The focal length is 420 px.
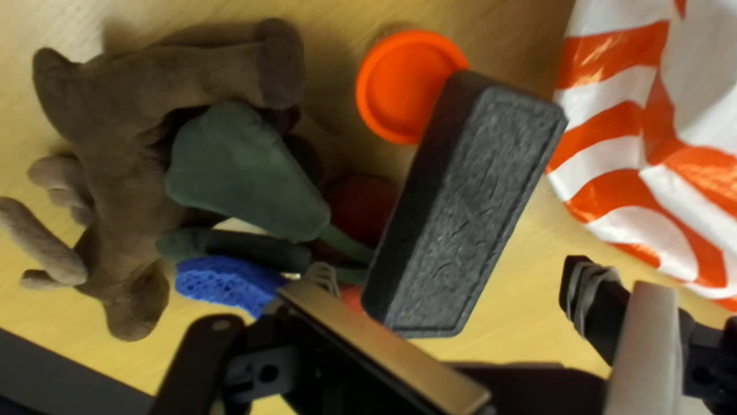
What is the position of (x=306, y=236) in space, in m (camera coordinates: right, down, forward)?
(-0.033, 0.013, 0.215)

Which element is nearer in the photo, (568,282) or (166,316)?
(568,282)

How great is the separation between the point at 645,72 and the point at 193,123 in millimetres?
207

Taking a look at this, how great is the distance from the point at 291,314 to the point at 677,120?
0.178 metres

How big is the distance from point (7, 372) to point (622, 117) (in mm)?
681

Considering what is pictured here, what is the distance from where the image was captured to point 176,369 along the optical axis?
0.284 feet

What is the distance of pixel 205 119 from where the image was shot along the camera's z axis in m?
0.190

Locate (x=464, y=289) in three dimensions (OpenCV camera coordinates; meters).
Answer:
(0.044, 0.037, 0.199)

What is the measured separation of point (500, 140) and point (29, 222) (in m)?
0.222

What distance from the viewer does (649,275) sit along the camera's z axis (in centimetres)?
33.9

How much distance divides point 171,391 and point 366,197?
0.574 ft

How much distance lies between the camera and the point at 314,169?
0.242 m

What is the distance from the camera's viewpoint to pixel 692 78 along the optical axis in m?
0.169

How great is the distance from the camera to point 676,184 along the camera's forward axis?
0.199 m

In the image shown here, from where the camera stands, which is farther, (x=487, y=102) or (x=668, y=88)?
(x=668, y=88)

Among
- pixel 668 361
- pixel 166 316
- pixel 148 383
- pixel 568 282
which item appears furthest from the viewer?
pixel 148 383

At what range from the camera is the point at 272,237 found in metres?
0.221

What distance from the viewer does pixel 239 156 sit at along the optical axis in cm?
19.6

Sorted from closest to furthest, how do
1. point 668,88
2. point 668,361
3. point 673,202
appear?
point 668,361 < point 668,88 < point 673,202

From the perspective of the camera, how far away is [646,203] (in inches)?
9.04

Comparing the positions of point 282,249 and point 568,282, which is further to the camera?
point 282,249

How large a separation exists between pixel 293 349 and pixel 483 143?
0.345ft

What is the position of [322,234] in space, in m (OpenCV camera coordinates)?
(-0.025, 0.013, 0.220)
